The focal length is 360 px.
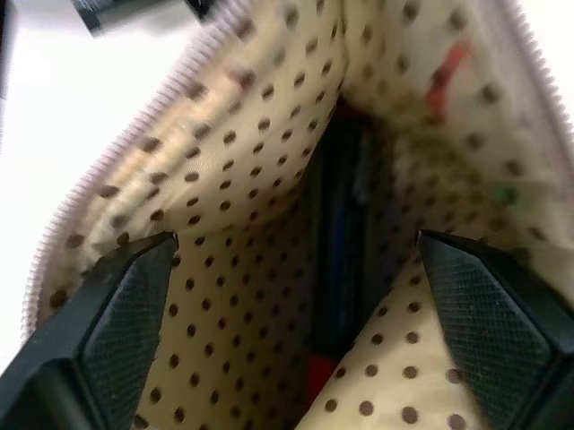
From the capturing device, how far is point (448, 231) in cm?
11.4

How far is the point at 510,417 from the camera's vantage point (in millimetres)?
63

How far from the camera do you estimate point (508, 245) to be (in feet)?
0.266

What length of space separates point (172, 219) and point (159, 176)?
1.9cm

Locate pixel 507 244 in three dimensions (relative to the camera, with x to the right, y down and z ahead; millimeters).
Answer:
(52, 7, 82)

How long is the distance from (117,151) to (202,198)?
30mm

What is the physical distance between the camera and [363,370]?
95 millimetres

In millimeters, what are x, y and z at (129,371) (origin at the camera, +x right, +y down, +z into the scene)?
(-30, 31, 69)

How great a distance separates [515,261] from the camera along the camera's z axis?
75mm

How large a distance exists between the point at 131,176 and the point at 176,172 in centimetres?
1.1

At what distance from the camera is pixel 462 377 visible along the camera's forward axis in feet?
0.258

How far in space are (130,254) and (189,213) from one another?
2.5 centimetres

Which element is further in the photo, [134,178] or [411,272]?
[411,272]

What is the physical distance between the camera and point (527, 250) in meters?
0.074

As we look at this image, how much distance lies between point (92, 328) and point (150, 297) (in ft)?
0.065

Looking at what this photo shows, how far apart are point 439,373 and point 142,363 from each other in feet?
0.220

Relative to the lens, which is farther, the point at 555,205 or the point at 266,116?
the point at 266,116

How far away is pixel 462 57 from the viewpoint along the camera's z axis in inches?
2.64

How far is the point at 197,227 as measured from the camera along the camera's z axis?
0.349 feet

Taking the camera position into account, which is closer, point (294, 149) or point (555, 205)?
point (555, 205)

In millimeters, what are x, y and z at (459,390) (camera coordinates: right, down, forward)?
(39, 39, 77)
